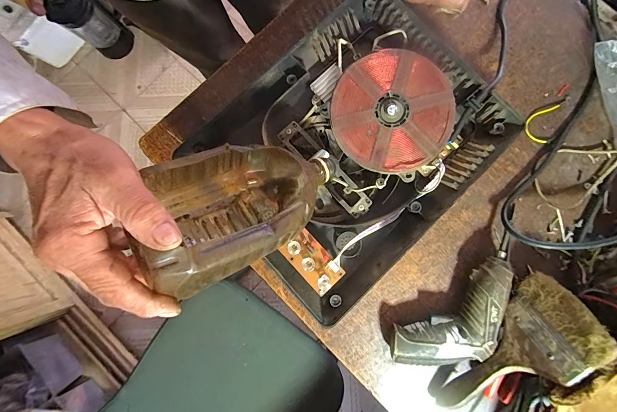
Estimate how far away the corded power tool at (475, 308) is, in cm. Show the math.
Opposite edges: (391, 352), (510, 249)
True size across the view ≈ 19.2 cm
Size in pixels = √((510 − 391)² + (352 − 249)²) = 157 px
Focal length ≈ 310 px
Depth = focal length × true size / size in pixels = 310 × 19.2 / 157 = 37.9 cm
